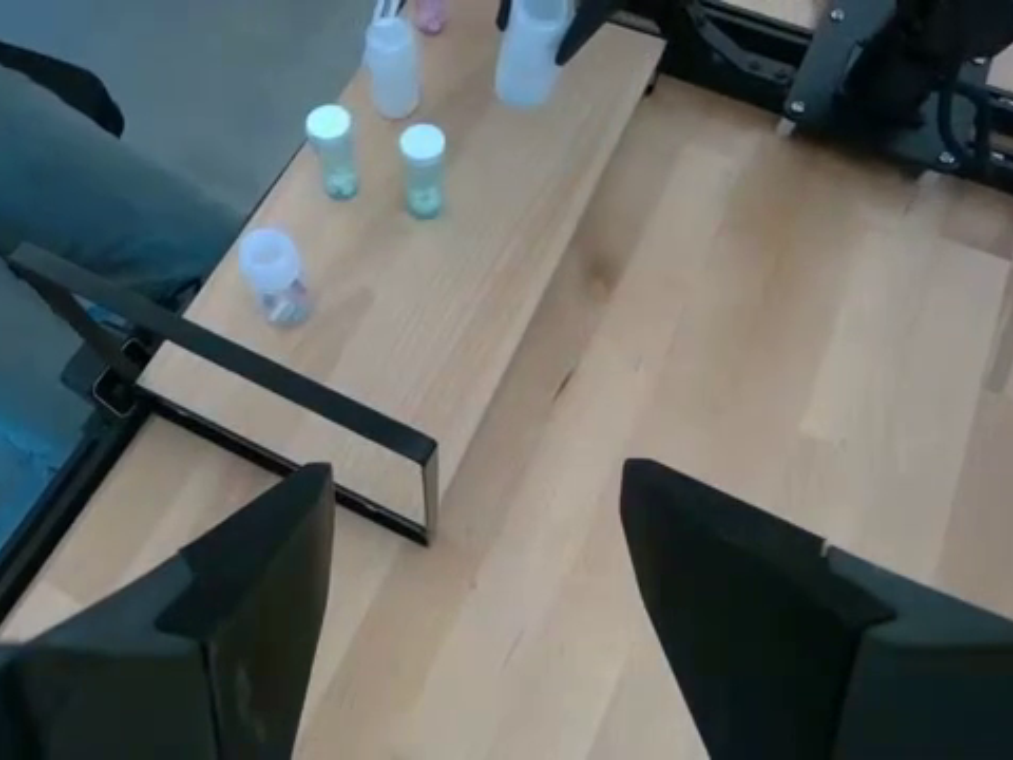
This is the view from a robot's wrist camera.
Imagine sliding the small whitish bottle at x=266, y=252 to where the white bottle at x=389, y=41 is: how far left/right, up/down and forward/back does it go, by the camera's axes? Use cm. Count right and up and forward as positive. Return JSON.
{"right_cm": 6.3, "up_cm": 14.8, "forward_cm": 6.4}
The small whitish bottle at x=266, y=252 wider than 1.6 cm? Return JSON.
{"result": true}
